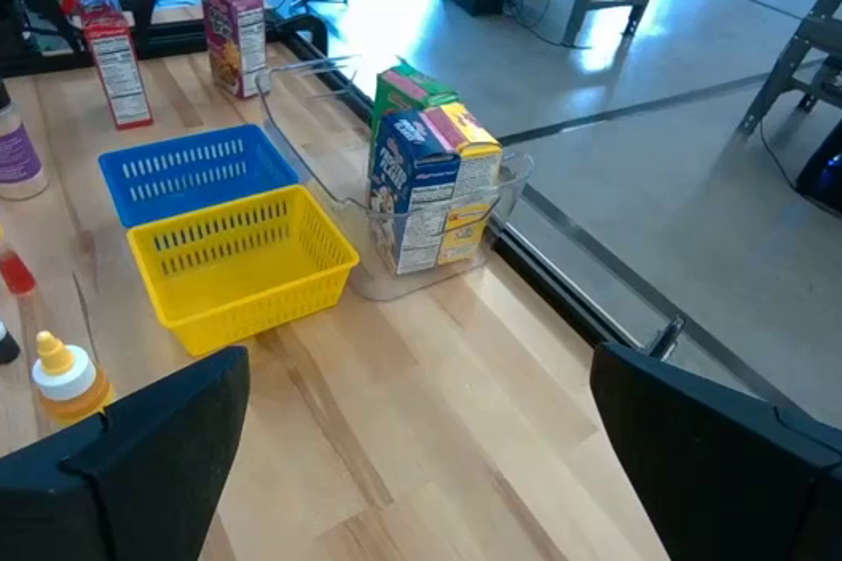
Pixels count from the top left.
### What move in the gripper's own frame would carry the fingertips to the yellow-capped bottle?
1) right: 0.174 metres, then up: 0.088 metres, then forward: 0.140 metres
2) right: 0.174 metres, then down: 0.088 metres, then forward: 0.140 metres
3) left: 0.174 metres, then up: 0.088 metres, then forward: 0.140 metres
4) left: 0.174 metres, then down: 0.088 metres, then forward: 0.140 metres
4

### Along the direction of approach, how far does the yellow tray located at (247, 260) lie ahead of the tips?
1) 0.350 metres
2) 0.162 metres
1

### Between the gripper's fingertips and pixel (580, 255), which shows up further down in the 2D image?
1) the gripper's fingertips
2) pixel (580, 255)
1

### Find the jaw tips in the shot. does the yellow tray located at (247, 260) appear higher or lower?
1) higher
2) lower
1

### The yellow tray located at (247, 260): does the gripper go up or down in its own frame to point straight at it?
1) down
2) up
1

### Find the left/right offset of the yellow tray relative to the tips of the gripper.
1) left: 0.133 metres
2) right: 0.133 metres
1

